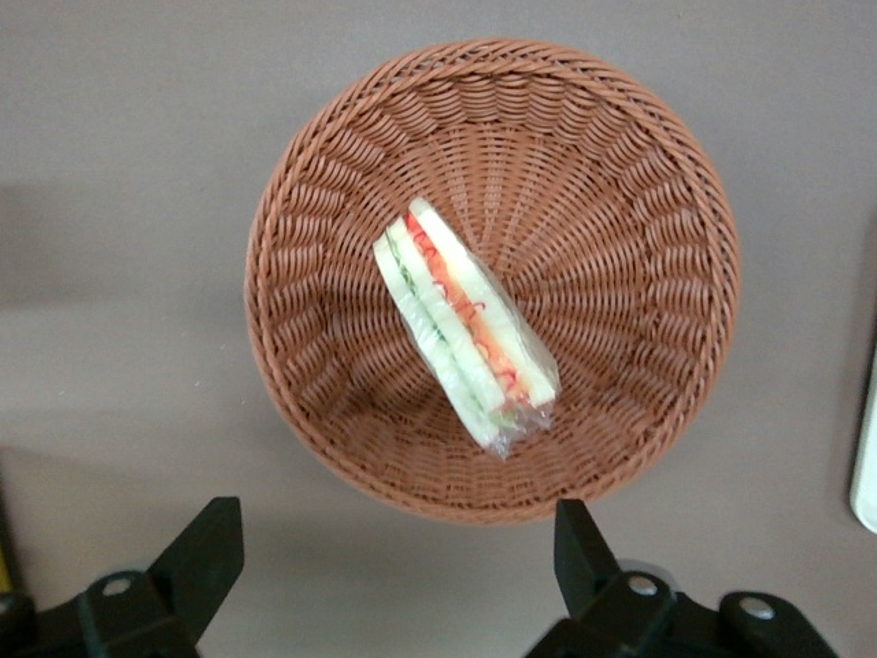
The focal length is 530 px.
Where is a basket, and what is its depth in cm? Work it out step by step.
Pixel: (567, 177)
Opposite edges: (245, 281), (737, 281)
Apparent size = 737 − 245 = 492 px
Real size ≈ 28.6 cm
Depth = focal length × real size ÷ apparent size = 530 × 28.6 ÷ 492 = 30.8 cm
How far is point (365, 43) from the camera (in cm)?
32.8
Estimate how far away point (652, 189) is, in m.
0.316
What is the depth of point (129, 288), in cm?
37.2
